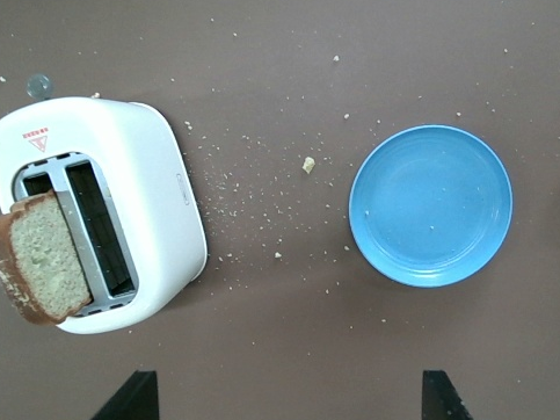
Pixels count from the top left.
Q: Are the camera and the spot at [436, 275] separated by more than 80 cm? Return JSON.
A: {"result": false}
Q: What is the distance between the camera and the spot at [242, 357]? I need it in centimetres. Return JSON.
A: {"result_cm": 60.6}
Q: Depth to the spot at [474, 359], please. I need it in centimetres. Return JSON.
A: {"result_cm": 57.4}
